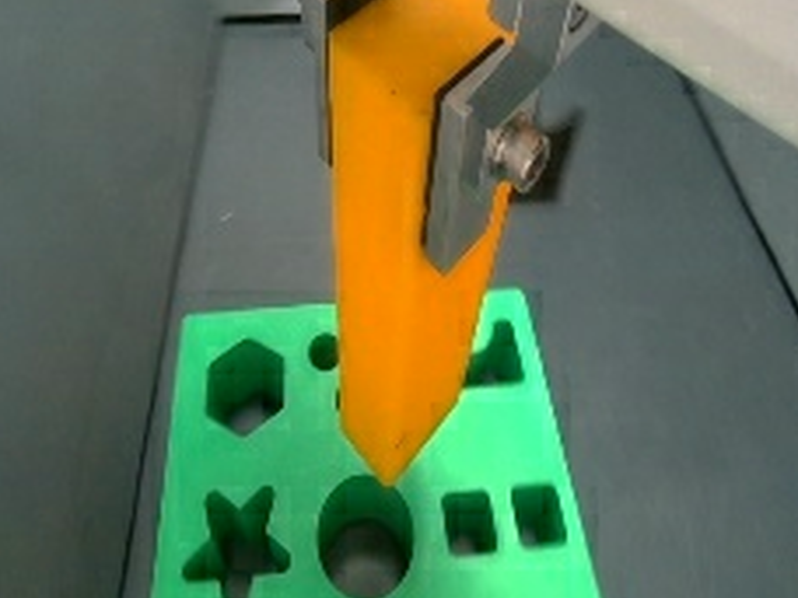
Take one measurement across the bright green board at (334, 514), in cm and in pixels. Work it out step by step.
Real size ≈ 22.8 cm
Opposite edges: (162, 514), (575, 514)
Apparent size = 575 - 162 = 413 px
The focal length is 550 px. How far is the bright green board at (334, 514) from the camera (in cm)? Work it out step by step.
Distance = focal length * real size / apparent size = 550 * 22.8 / 413 = 30.4 cm
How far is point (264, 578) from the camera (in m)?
0.284
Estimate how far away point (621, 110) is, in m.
0.552
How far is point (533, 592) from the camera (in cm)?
28.2
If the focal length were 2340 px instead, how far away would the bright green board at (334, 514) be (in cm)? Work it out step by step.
Distance = focal length * real size / apparent size = 2340 * 22.8 / 413 = 129.2 cm
